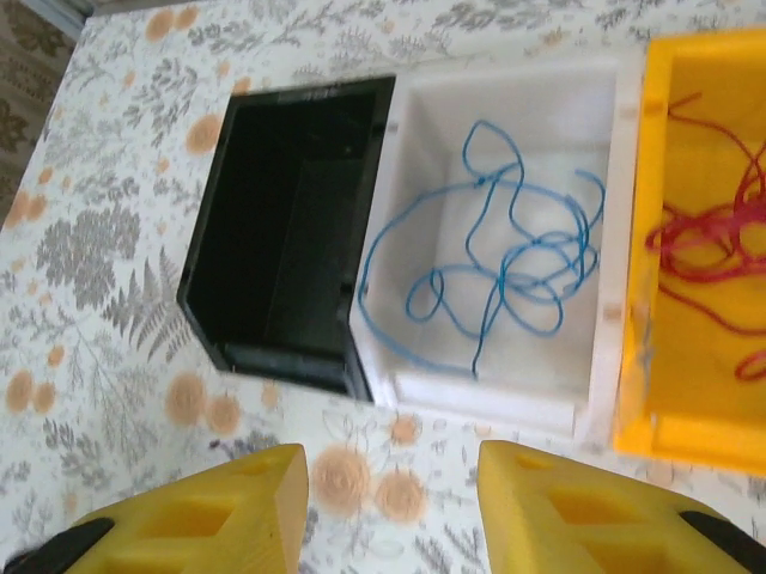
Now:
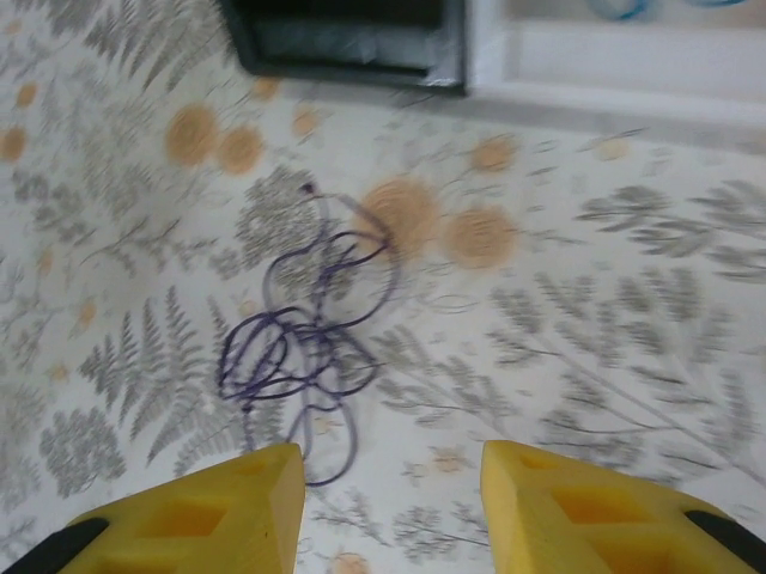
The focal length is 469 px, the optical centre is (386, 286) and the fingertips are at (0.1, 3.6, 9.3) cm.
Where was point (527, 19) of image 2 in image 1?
[397, 374]
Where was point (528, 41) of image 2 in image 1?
[403, 386]
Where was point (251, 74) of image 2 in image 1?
[225, 371]
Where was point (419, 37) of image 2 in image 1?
[335, 366]
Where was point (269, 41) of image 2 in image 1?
[235, 356]
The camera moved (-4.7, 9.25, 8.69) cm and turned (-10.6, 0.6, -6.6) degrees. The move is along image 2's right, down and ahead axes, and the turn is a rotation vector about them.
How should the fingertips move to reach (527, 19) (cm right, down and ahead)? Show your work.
In image 1: (397, 374)
Lens distortion: small
Corrected for the turn = (397, 374) rotated by (10.6, -0.6, 6.6) degrees = (387, 287)
Parallax in y = 287 - 19 = 268 px
Pixels from centre = 287 - 286 = 1 px
Depth = (focal length * move down - pixels from centre * move ahead) / parallax = (469 * 9.25 - 1 * 8.69) / 268 = (4338.25 - 8.69) / 268 = 4329.56 / 268 = 16.2 cm
Right of the camera = (x - centre x) * depth / focal length = (527 - 386) * 16.2 / 469 = 4.9 cm
Down from the camera = (y - centre y) * depth / focal length = (19 - 286) * 16.2 / 469 = -9.2 cm
Offset = (right, down, depth) - fingertips = (4.9, -9.2, 16.2) - (0.1, 3.6, 9.3) = (4.8, -12.8, 6.9) cm
Between the fingers? no
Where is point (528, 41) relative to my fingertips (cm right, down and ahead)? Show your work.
In image 1: (403, 386)
Lens distortion: small
Corrected for the turn = (403, 386) rotated by (10.6, -0.6, 6.6) degrees = (391, 299)
Parallax in y = 299 - 41 = 258 px
Pixels from centre = 299 - 286 = 13 px
Depth = (focal length * move down - pixels from centre * move ahead) / parallax = (469 * 9.25 - 13 * 8.69) / 258 = (4338.25 - 112.97) / 258 = 4225.28 / 258 = 16.4 cm
Right of the camera = (x - centre x) * depth / focal length = (528 - 386) * 16.4 / 469 = 5.0 cm
Down from the camera = (y - centre y) * depth / focal length = (41 - 286) * 16.4 / 469 = -8.6 cm
Offset = (right, down, depth) - fingertips = (5.0, -8.6, 16.4) - (0.1, 3.6, 9.3) = (4.9, -12.2, 7.1) cm
Between the fingers? no
